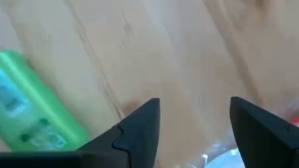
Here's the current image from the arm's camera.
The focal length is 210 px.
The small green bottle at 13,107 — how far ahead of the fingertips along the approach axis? roughly 8 millimetres
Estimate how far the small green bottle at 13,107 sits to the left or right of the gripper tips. left 105 millimetres
